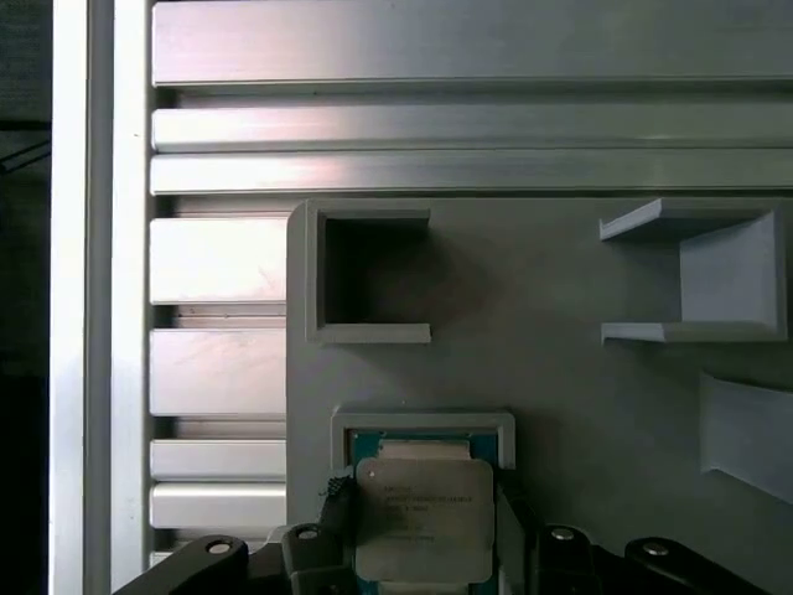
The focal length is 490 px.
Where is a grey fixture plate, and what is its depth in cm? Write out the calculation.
Position in the image: (522, 294)
Opposite edges: (288, 394), (699, 394)
Size in the image = 699 - 288 = 411 px
Real size ≈ 14.1 cm
Depth = focal length × real size / size in the image = 490 × 14.1 / 411 = 16.8 cm
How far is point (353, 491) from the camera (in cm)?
14.4
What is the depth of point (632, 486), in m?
0.17
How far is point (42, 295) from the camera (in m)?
1.03
